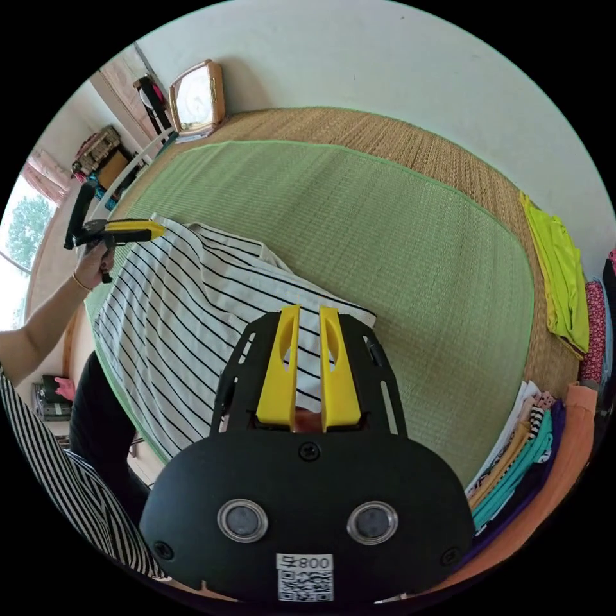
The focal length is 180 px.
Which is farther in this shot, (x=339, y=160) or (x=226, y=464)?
(x=339, y=160)

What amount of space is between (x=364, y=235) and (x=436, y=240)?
118mm

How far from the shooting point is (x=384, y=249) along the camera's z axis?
0.235 metres

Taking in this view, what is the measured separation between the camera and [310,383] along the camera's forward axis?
0.194 m

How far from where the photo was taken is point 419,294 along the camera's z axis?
0.700ft

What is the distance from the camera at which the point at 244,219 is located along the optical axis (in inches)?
11.15

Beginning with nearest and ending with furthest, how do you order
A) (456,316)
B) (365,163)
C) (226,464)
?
(226,464) → (456,316) → (365,163)

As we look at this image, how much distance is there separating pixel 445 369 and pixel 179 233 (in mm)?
516

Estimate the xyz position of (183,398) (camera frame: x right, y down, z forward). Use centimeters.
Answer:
(-18.6, 12.6, 21.4)

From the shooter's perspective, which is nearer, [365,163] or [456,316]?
[456,316]

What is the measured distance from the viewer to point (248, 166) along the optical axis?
32.2cm

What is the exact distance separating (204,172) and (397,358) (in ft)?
2.024

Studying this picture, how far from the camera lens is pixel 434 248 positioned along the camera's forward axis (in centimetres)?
22.3

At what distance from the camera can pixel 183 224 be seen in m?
0.304

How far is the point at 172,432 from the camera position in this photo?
7.89 inches

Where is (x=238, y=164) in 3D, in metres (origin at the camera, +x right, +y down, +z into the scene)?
(-0.171, -0.368, 0.331)

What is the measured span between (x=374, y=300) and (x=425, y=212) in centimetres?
19.2

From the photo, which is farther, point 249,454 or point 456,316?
point 456,316

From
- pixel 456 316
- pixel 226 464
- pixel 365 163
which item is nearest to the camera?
pixel 226 464

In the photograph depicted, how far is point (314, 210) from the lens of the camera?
0.266 m

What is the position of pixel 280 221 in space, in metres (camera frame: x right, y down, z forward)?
(-0.044, -0.153, 0.270)

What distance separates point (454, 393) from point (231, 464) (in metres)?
0.267

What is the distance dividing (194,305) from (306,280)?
0.575 ft
